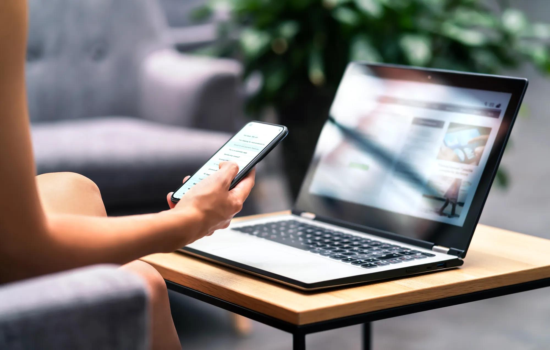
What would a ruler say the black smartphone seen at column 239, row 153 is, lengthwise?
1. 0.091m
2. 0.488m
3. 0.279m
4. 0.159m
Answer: 4
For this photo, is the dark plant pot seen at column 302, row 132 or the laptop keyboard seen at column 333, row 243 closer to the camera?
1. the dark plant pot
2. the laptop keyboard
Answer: 2
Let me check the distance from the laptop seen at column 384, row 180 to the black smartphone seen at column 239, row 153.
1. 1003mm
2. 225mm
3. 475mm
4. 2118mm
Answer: 2
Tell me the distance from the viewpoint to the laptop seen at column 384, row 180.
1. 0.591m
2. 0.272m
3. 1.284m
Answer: 3
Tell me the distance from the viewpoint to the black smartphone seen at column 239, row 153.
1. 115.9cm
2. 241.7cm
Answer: 1
